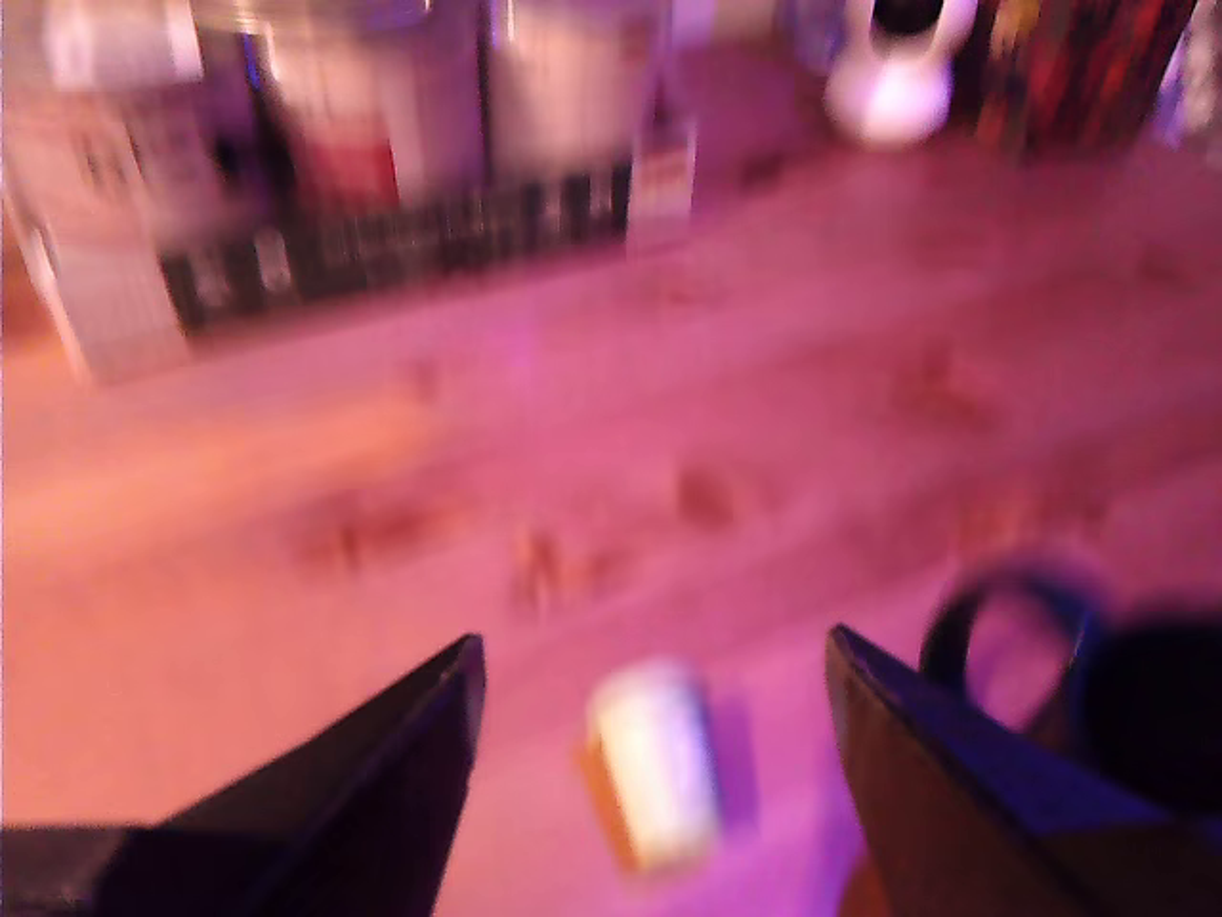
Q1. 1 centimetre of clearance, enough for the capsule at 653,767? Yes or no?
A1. No

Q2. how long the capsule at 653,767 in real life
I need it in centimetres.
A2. 6.0

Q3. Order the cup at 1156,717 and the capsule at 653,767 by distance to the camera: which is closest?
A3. cup

